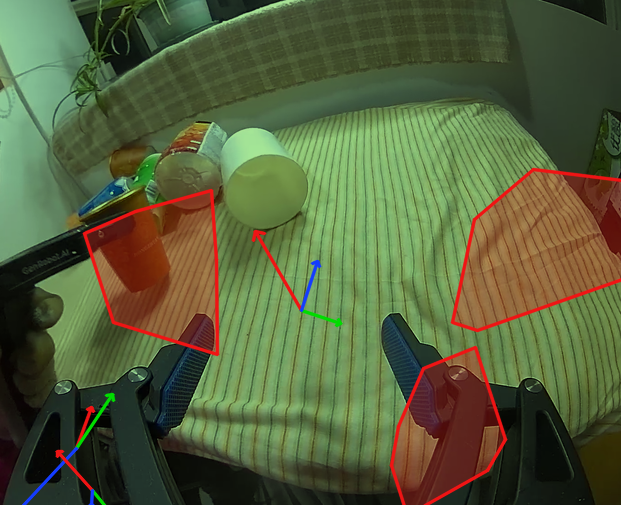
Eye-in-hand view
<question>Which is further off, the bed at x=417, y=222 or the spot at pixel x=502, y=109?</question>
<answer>spot at pixel x=502, y=109</answer>
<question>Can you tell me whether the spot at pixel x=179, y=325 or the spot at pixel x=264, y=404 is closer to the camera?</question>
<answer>spot at pixel x=264, y=404</answer>
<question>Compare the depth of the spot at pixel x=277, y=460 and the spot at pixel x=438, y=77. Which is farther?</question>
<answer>spot at pixel x=438, y=77</answer>
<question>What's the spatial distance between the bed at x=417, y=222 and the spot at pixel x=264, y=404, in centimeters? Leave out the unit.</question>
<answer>17.6</answer>
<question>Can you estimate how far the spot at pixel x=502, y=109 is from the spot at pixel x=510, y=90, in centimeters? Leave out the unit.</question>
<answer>7.9</answer>
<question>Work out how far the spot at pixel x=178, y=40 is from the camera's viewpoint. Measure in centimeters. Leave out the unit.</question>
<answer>35.4</answer>
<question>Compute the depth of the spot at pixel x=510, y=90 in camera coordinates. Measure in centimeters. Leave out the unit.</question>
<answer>32.0</answer>
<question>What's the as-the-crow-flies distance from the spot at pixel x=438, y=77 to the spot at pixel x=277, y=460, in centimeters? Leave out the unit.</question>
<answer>48.3</answer>
